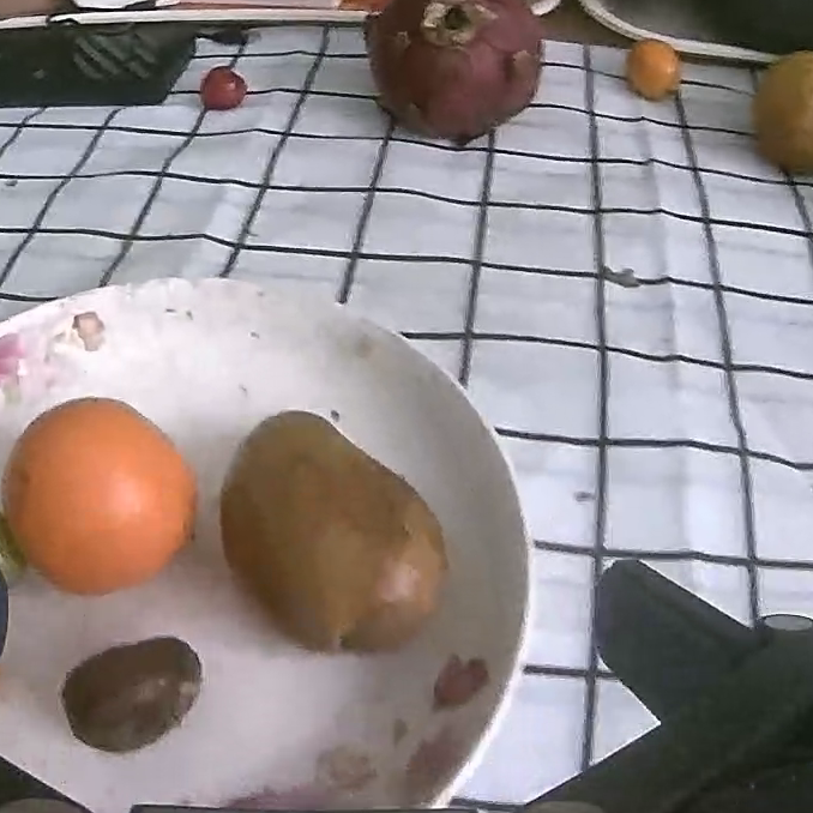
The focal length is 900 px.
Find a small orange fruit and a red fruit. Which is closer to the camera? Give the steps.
Small orange fruit: pixel (98, 491), depth ≈ 21.2 cm
Red fruit: pixel (226, 90), depth ≈ 41.8 cm
Comparison: 21.2 < 41.8
Closer: small orange fruit
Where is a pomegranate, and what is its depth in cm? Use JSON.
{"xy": [458, 42], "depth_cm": 34.5}
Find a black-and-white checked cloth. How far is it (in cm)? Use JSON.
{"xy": [678, 329], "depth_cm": 29.8}
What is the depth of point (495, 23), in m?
0.346
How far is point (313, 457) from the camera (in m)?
0.227
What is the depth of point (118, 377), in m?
0.289
